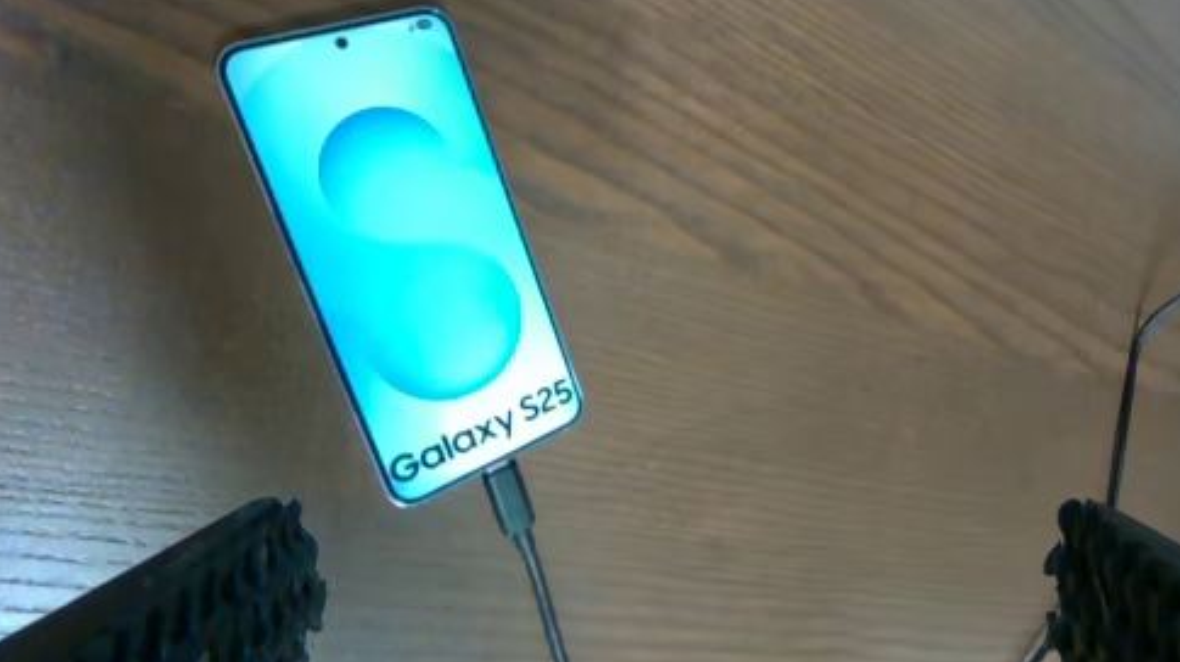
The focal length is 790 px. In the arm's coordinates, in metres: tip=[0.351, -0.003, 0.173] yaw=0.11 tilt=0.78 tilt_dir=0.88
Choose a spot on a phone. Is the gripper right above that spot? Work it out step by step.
Phone: pixel (354, 91)
Where the gripper would land: (361, 403)
Error right in the image ≈ -0.006 m
Error up in the image ≈ 0.094 m
Image right, in the arm's axes = (cos(yaw), sin(yaw)) = (cos(0.11), sin(0.11)) = (0.994, 0.110)
Image up, in the arm's axes = (-sin(yaw), cos(yaw)) = (-0.110, 0.994)
Move = error right × image right + error up × image up = -0.006 × (0.994, 0.110) + 0.094 × (-0.110, 0.994) = (-0.016, 0.093) m
Target = tip + move = (0.351, -0.003) + (-0.016, 0.093) = (0.335, 0.090) m
Length of the move = √((-0.016)² + 0.093²) = 0.094 m
Lined up (within 0.02 m)? 0.094 ≥ 0.02, so no
